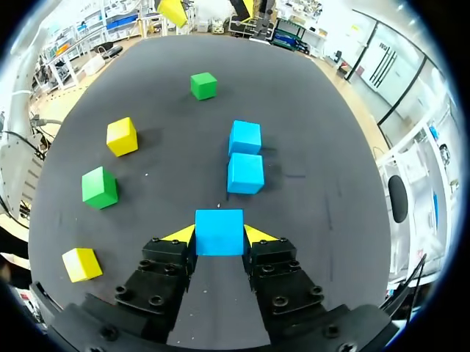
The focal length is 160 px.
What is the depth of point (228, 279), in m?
0.118
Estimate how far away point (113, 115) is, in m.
0.184
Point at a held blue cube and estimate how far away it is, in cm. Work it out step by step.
Location: (219, 228)
Edges: (195, 232), (244, 232)
Apparent span = 244 - 195 = 49 px
True span: about 3.0 cm
Distance = focal length * true span / apparent span = 160 * 3.0 / 49 = 9.8 cm
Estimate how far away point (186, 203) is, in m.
0.146
